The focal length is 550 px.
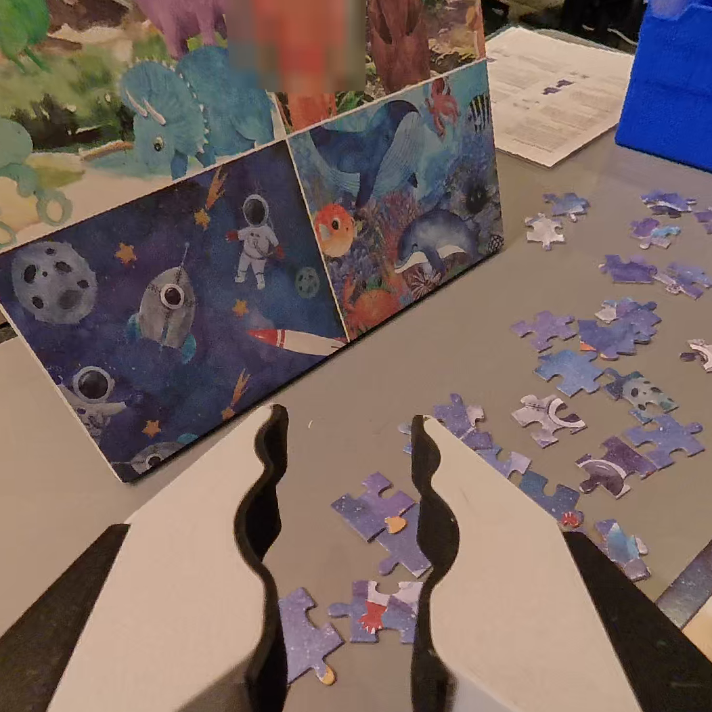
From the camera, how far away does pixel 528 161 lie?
1.676 ft

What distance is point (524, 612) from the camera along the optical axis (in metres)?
0.072

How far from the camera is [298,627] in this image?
0.206 metres

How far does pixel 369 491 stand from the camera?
257mm

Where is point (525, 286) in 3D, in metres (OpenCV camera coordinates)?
(0.114, -0.039, 0.382)

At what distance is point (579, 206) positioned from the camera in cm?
45.7

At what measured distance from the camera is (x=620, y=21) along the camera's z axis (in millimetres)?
2096

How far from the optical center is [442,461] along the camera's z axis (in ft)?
0.366

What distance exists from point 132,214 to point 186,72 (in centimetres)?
6.3

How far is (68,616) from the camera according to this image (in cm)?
7.1

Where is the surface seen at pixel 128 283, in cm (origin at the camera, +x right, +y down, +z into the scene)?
(-9.9, -2.7, 25.1)

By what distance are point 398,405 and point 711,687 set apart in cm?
24.3

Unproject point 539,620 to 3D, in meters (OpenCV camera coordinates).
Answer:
(0.026, 0.038, 0.070)

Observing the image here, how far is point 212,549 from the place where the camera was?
8.4cm
